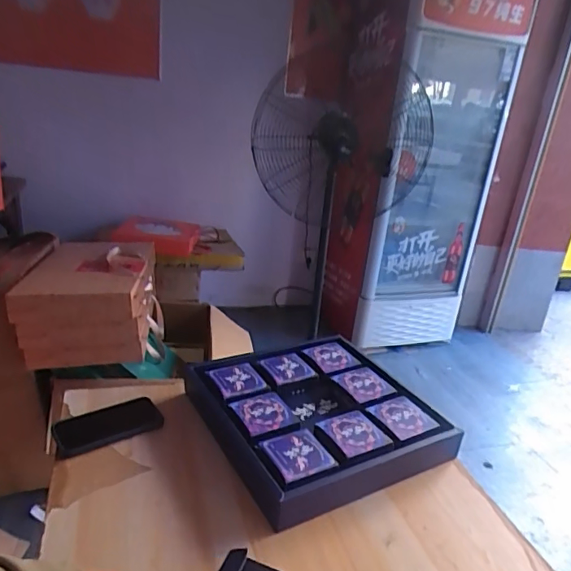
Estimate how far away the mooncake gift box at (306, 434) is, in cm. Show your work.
Edges: (263, 515), (463, 430)
Actual size across the view ≈ 37.0 cm
Size in pixels = √((463 - 263)² + (515 - 430)²) = 217 px
Focal length ≈ 500 px
Distance from the camera = focal length · actual size / size in pixels = 500 · 37.0 / 217 = 85.3 cm
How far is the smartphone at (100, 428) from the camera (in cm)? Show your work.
Edges: (55, 442), (160, 411)
Actual size across the view ≈ 17.2 cm
Size in pixels = √((160 - 55)² + (442 - 411)²) = 109 px
Distance from the camera = focal length · actual size / size in pixels = 500 · 17.2 / 109 = 78.9 cm
